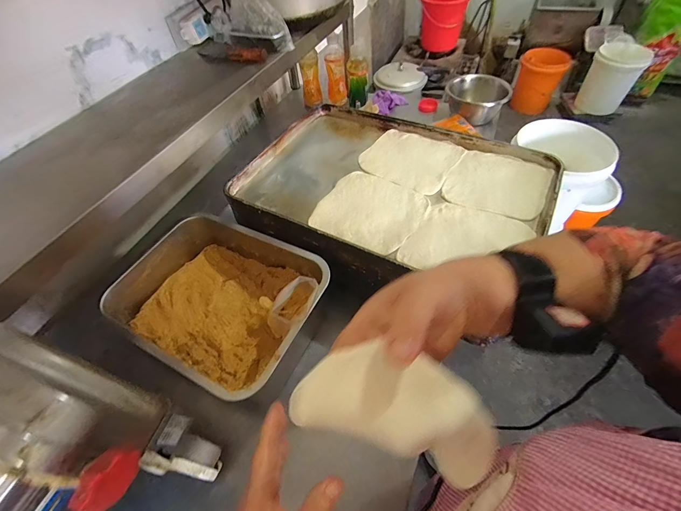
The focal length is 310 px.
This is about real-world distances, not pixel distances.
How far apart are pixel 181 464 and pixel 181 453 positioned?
0.046 feet

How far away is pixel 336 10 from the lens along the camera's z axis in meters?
0.838

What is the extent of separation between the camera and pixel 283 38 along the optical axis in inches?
29.20

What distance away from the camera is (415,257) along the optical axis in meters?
0.542

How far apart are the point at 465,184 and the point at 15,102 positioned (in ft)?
2.784

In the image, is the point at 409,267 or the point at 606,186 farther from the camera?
the point at 606,186

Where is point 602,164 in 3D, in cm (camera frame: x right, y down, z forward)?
(95.7, -33.4, 115.1)

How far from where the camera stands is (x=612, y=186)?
4.747 ft

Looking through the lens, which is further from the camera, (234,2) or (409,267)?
(234,2)

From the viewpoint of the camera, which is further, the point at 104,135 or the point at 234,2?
the point at 234,2

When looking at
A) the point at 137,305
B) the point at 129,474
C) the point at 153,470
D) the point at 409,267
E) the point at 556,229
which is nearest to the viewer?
the point at 129,474

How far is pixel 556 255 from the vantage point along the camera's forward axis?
0.900 ft

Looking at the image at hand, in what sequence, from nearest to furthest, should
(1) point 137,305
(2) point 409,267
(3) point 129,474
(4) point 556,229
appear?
(3) point 129,474 → (2) point 409,267 → (1) point 137,305 → (4) point 556,229

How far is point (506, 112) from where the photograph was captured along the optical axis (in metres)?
2.304

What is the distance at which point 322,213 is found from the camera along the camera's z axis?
2.038 feet

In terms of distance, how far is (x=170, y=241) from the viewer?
2.075ft

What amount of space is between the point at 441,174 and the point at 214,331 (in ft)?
1.809

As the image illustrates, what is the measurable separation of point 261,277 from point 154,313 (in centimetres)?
20.4

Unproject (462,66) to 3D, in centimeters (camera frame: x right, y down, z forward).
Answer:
(90.5, -140.0, 233.4)

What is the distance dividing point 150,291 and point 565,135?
1408 mm

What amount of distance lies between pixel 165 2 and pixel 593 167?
1.460m

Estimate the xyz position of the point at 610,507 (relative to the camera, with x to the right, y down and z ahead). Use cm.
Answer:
(16.7, 15.6, 19.5)

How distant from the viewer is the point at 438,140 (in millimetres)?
741
